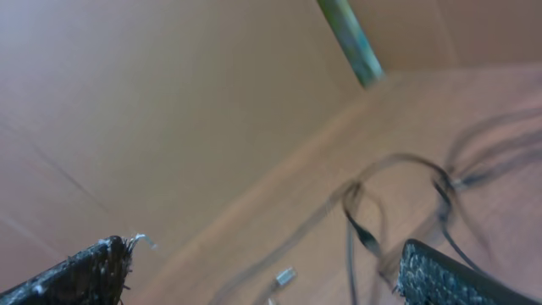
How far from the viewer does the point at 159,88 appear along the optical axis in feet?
1.917

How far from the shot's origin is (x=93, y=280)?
7.6 cm

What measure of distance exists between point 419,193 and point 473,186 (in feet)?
0.202

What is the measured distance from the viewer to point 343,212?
43.0cm

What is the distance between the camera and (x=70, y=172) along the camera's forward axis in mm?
564

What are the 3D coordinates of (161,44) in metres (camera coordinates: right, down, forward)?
(-0.223, -0.222, 0.568)

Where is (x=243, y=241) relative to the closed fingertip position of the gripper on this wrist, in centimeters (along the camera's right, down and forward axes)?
(-4.8, 14.0, 43.9)

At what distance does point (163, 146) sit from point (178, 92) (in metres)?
0.124

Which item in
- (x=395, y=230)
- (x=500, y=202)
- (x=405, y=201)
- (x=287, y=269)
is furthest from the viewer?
(x=287, y=269)

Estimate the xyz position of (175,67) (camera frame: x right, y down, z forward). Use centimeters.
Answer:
(-19.8, -17.9, 58.6)

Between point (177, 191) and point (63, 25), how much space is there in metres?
0.392

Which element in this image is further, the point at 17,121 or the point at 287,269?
the point at 17,121

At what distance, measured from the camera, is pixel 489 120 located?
39.2 centimetres

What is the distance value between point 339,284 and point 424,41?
1.694 ft

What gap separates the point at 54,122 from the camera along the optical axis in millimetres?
540

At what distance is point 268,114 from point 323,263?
38.5cm

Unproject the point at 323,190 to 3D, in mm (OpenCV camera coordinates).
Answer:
(100, 72, 506)

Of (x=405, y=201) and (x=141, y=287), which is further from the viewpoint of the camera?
(x=141, y=287)

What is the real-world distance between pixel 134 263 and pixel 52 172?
0.264 meters

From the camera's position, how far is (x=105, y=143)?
574 millimetres

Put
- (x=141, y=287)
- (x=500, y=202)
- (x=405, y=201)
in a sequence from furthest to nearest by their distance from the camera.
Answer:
(x=141, y=287)
(x=405, y=201)
(x=500, y=202)

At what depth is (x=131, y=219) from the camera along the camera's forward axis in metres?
0.617

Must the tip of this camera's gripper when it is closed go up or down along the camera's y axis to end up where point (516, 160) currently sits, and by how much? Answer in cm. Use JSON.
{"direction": "up", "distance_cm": 2.4}

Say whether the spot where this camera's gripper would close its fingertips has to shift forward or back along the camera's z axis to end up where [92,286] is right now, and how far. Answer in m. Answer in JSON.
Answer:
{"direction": "back", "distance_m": 0.019}

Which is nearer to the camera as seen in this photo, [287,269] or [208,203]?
[287,269]

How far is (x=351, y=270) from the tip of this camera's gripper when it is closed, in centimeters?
29.3

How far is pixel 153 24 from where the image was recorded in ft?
1.824
